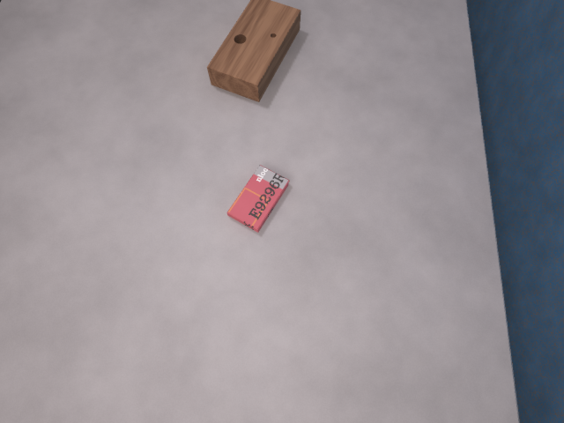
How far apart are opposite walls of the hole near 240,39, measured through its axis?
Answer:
Around 12 mm.
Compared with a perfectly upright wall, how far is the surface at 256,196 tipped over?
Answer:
Around 90°.
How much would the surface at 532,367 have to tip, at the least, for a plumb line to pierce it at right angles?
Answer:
Around 90°.
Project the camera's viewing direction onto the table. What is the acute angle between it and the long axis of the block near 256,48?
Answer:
Around 22°.
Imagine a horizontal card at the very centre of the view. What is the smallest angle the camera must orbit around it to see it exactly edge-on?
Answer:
Around 69°.
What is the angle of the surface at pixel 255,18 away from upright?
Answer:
Around 90°.
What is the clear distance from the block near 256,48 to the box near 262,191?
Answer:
Around 71 mm.
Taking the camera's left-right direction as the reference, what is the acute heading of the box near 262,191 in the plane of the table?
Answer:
Around 60°.
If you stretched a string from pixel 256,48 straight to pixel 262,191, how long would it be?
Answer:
Around 139 mm.
